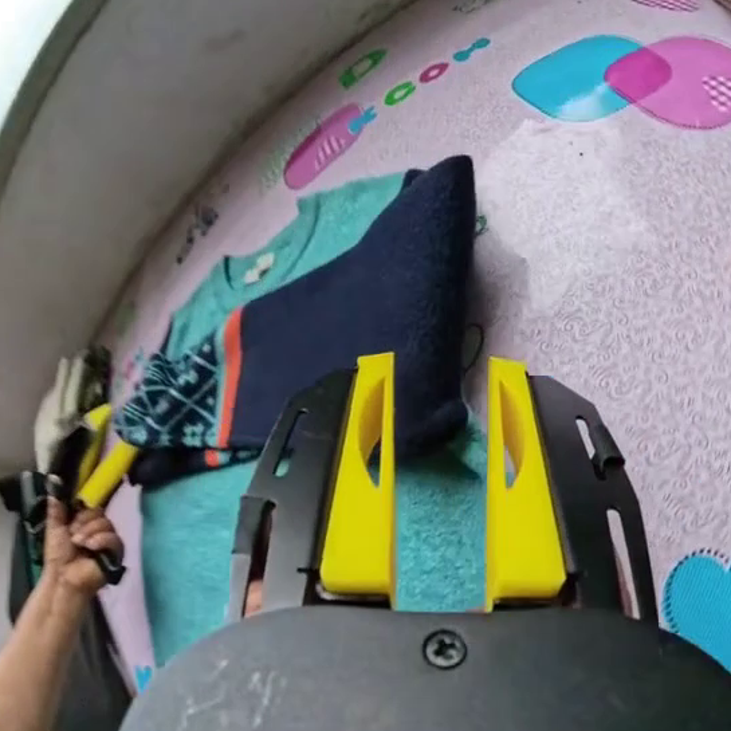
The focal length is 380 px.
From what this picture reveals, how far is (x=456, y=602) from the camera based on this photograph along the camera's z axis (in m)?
0.201

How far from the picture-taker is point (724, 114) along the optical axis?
16.6 centimetres

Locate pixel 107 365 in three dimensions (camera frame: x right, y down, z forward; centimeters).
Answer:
(-69.0, 0.4, 90.0)

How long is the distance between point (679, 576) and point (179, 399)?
0.490 metres

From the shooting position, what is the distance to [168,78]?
60.5cm

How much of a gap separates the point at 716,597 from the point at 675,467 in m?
0.080

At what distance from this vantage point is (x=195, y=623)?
371mm

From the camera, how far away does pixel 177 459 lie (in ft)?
1.454

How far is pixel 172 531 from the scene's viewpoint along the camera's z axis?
44.1 centimetres

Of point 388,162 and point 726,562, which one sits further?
point 388,162

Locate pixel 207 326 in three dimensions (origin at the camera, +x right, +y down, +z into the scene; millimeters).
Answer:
(-227, -53, 522)

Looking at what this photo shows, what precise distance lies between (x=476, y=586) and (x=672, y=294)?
217 millimetres

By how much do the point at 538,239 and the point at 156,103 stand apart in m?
0.849

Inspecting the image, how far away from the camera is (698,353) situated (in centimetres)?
16.0

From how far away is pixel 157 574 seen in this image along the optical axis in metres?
0.449

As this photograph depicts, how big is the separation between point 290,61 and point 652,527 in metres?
0.937

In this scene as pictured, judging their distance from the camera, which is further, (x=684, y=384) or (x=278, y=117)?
(x=278, y=117)

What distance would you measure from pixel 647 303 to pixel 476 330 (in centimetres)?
11.9

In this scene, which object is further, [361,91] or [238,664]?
[361,91]

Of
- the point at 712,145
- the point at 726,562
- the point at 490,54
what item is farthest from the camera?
the point at 490,54

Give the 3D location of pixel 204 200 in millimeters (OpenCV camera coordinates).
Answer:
(-379, -364, 787)

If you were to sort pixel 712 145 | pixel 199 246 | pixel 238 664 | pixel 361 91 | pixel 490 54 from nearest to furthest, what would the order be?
pixel 238 664 < pixel 712 145 < pixel 490 54 < pixel 361 91 < pixel 199 246

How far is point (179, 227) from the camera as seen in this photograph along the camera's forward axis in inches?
33.23
